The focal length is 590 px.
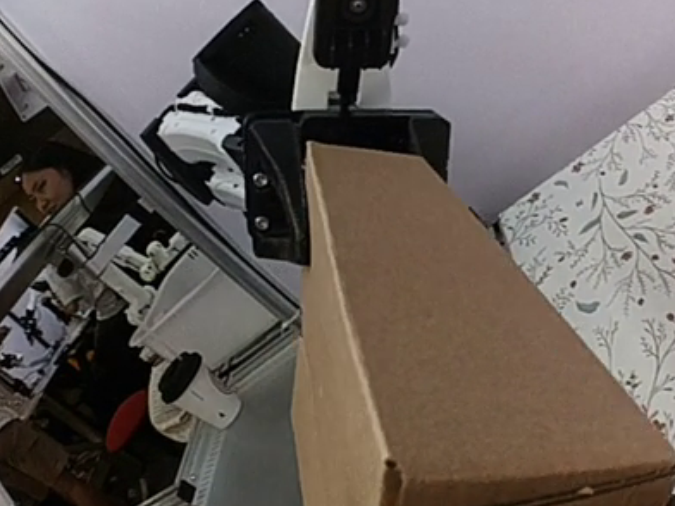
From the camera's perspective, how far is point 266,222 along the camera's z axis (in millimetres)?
267

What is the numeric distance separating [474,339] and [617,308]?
0.389 meters

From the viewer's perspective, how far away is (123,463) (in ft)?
9.319

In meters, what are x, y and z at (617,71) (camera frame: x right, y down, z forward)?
(0.338, -0.224, 0.636)

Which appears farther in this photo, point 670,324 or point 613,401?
point 670,324

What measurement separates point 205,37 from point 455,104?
31.5 centimetres

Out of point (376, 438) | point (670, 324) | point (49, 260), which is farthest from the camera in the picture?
point (49, 260)

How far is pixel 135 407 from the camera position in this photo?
253.6cm

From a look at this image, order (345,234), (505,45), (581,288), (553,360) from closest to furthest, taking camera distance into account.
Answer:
(553,360) < (345,234) < (581,288) < (505,45)

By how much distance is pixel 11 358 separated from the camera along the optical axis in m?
3.087

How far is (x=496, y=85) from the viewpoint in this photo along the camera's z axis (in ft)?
2.186

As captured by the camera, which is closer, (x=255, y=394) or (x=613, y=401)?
(x=613, y=401)

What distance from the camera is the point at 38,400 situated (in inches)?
116.24

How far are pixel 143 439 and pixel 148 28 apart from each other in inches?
89.58

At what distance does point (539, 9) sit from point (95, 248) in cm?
70.3

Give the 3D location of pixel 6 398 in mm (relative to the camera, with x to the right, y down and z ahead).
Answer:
(-1729, 744, 2663)

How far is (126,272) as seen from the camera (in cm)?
133.4

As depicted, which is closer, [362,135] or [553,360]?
[553,360]

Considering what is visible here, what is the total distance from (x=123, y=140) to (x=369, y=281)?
0.698 metres

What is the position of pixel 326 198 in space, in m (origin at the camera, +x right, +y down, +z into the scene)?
(-0.004, -0.017, 0.183)

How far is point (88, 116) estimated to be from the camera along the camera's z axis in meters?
0.717

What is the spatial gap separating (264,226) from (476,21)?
0.483 m

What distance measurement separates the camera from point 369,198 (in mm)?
187
